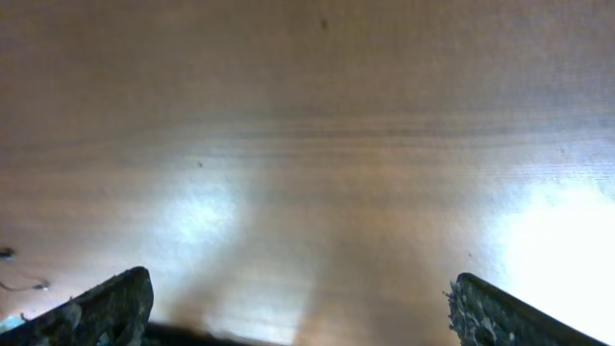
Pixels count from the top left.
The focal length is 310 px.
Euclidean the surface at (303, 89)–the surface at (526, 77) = 170 millimetres.
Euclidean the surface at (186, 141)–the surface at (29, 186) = 340 millimetres.
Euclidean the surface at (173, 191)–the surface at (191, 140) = 84 millimetres.
